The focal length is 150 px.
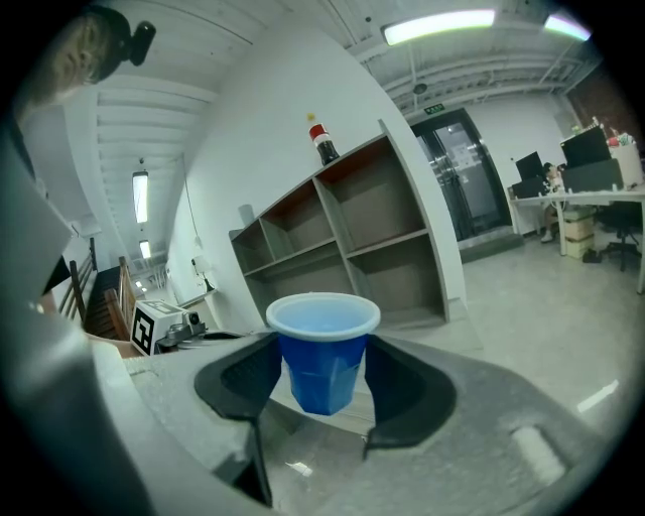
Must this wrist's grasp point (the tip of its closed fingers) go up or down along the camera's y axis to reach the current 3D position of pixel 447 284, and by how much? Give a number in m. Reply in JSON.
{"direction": "down", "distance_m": 0.038}

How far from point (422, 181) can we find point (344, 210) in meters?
0.292

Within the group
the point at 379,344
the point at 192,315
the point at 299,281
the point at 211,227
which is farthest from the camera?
the point at 211,227

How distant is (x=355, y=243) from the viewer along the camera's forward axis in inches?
22.39

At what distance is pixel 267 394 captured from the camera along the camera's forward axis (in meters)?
0.068

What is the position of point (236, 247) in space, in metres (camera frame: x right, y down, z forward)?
(-0.496, -0.063, 0.796)

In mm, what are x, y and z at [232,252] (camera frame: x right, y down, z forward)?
(-684, -45, 1041)

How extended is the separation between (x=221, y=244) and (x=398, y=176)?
4.235 feet

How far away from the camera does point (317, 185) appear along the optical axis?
451mm

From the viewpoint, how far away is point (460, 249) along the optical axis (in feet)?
7.326

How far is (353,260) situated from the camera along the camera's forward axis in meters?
0.508

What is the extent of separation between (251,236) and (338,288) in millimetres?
571

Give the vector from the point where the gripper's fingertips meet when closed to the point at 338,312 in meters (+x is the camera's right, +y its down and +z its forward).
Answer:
(0.018, -0.014, -0.001)

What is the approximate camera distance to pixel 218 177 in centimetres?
95.1

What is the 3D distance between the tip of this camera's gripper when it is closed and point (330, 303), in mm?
23

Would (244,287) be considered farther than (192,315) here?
Yes

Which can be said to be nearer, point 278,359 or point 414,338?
point 278,359

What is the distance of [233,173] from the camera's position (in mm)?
845

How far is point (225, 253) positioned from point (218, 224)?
0.809ft

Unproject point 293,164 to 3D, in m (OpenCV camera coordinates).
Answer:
(-0.134, -0.425, 0.618)

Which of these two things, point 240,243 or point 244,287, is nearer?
point 240,243

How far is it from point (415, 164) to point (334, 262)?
1.558 feet

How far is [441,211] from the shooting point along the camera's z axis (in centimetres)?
40.0

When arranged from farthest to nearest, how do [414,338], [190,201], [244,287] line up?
1. [190,201]
2. [244,287]
3. [414,338]

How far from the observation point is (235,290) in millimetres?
1160

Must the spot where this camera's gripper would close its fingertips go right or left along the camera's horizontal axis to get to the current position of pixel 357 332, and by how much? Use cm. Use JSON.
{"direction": "right", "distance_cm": 2.5}

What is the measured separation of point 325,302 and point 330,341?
4.1 centimetres
